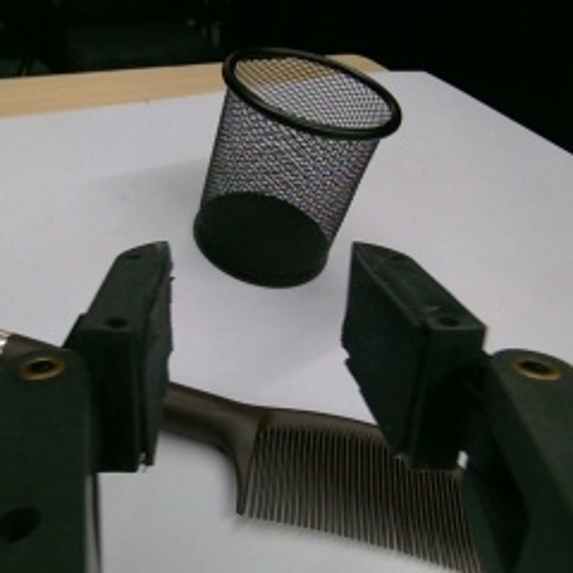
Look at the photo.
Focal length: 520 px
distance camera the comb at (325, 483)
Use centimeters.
I'd say 20 cm.
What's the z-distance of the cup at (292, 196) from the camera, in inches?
The cup at (292, 196) sits about 10 in away.
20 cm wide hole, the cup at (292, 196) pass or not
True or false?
true
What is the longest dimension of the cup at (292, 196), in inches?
close to 5 in
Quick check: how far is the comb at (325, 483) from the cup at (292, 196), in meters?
About 0.13 m.
